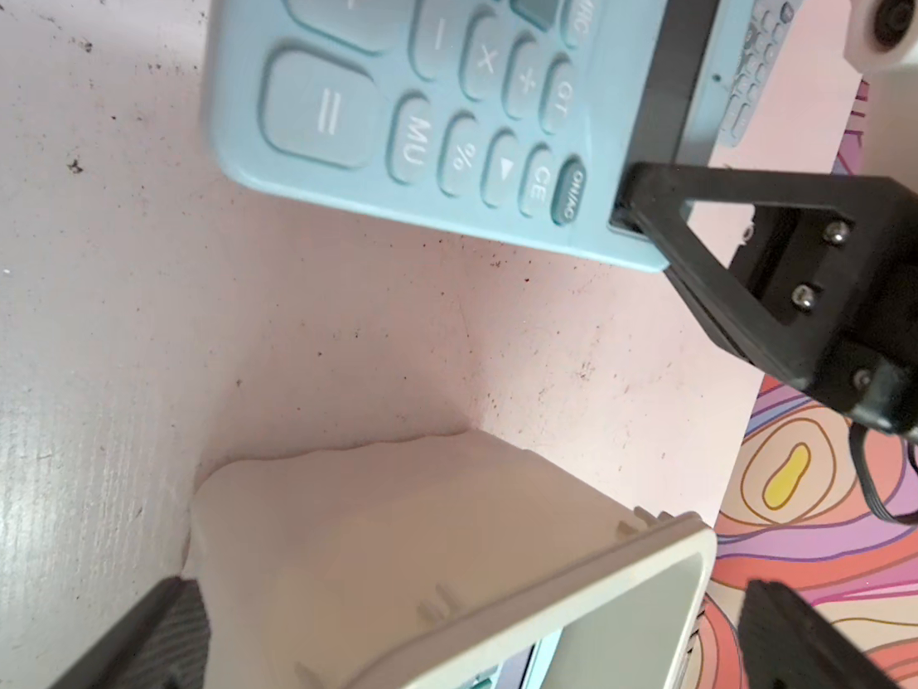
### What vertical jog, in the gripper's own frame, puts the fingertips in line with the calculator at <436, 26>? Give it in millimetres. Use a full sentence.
For the arm to point straight at the calculator at <436, 26>, its up/down shift in the gripper's frame is 83 millimetres up.

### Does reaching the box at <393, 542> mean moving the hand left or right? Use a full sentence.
Relative to my fingers, the box at <393, 542> is on my left.

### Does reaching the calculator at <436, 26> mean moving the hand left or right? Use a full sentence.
Relative to my fingers, the calculator at <436, 26> is on my left.

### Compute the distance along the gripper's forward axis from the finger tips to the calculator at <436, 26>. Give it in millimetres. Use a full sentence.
In the gripper's forward direction, the gap from the tips to the calculator at <436, 26> measures 67 millimetres.

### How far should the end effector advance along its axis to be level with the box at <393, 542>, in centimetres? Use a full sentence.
Along where the gripper points, the separation between its tips and the box at <393, 542> is 7.8 centimetres.

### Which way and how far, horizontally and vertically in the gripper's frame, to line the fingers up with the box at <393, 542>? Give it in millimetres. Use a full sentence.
The in-plane displacement from the gripper axis to the box at <393, 542> amounts to 39 millimetres left and 73 millimetres down.

